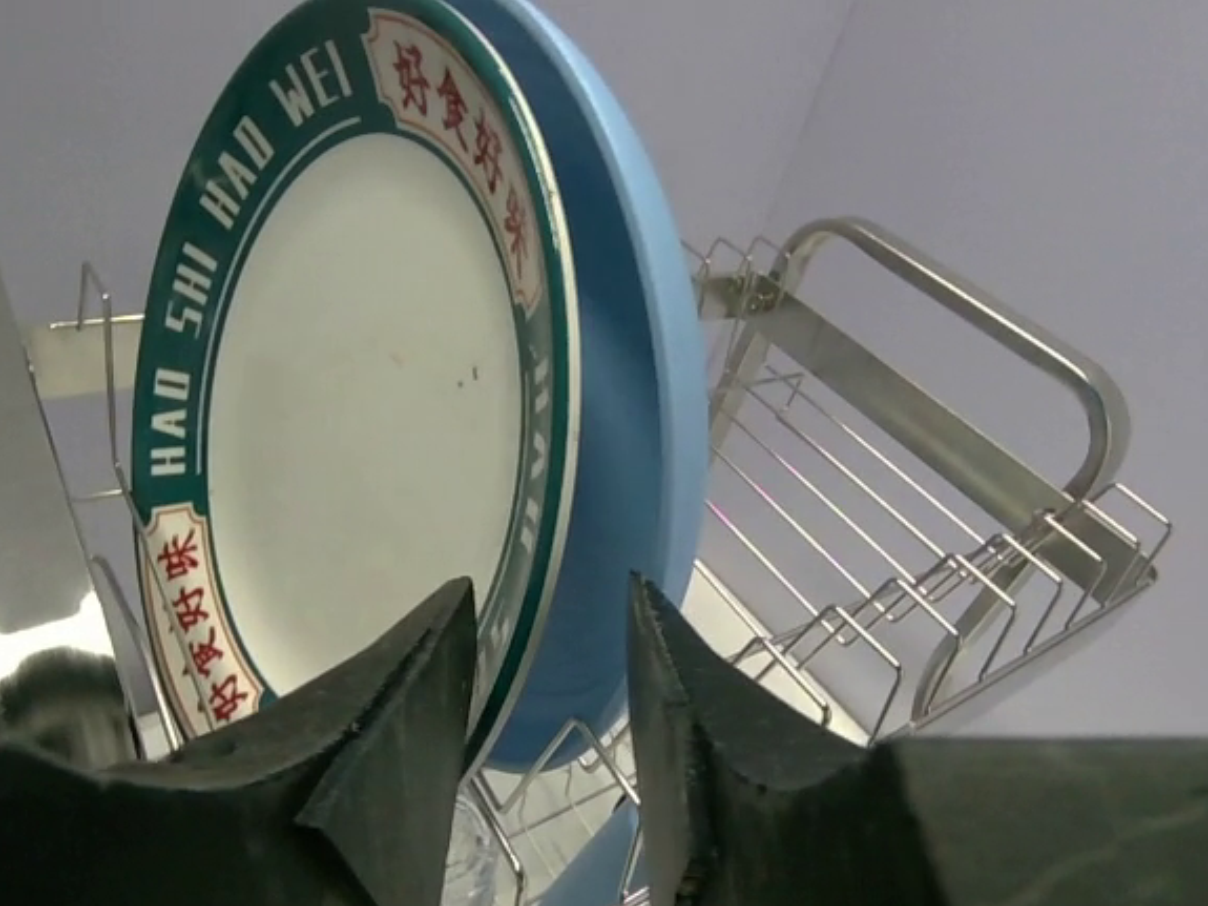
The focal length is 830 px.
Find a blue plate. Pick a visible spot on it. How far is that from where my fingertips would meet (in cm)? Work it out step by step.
Where the fingertips would meet: pixel (548, 598), depth ≈ 14.9 cm
Blue plate: pixel (641, 410), depth ≈ 14.9 cm
Forward = object depth - fingertip depth = 14.9 - 14.9 = 0.0 cm
Right of the fingertips ≈ 1.7 cm
Down from the fingertips ≈ -3.4 cm
Straight-line distance = sqrt(forward^2 + right^2 + down^2) = sqrt(0.0^2 + 1.7^2 + (-3.4)^2) = 3.8 cm
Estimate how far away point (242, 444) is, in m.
0.251
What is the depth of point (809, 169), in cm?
63.7
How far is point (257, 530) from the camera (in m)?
0.246
